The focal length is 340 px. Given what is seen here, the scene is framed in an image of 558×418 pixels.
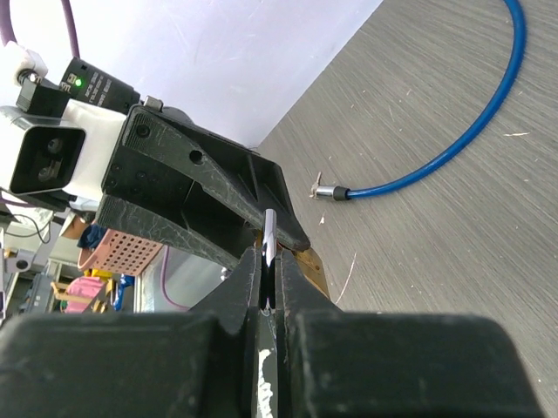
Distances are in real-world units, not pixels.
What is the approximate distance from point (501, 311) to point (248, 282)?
0.351 m

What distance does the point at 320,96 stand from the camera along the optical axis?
711 millimetres

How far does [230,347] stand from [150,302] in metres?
1.016

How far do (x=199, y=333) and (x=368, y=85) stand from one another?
646 mm

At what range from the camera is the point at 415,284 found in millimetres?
422

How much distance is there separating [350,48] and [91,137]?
623 millimetres

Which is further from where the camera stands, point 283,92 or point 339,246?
point 283,92

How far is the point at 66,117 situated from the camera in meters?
0.200

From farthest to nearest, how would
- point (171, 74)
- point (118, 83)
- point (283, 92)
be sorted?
point (283, 92), point (171, 74), point (118, 83)

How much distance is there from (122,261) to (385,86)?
86.5 centimetres

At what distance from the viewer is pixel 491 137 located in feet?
1.358

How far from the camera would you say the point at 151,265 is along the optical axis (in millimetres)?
1067

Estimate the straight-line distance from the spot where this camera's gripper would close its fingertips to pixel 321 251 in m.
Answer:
0.421

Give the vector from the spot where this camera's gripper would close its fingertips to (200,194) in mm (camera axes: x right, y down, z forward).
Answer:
(-47, -30, 81)

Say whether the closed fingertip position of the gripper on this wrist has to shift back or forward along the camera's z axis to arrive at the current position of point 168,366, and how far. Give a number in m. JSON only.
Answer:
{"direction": "back", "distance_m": 0.116}

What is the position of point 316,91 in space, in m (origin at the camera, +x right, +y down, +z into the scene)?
(0.089, -0.261, 0.732)

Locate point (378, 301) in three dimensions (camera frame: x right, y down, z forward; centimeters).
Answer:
(13.8, 11.7, 45.1)

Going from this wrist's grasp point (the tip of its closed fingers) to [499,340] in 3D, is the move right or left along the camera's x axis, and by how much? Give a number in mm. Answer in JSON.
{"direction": "right", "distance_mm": 24}

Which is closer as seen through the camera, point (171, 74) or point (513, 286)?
point (513, 286)

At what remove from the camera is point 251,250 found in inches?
5.38

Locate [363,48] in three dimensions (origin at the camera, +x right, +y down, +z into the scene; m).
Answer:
(0.172, -0.320, 0.661)

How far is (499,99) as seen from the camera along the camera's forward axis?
16.44 inches

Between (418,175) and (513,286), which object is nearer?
(513,286)

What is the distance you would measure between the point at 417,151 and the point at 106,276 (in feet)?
4.235

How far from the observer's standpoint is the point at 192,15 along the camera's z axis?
2.180ft

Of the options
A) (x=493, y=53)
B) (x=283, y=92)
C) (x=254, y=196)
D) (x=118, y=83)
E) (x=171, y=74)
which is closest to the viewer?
(x=254, y=196)

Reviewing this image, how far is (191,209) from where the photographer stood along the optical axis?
230 mm
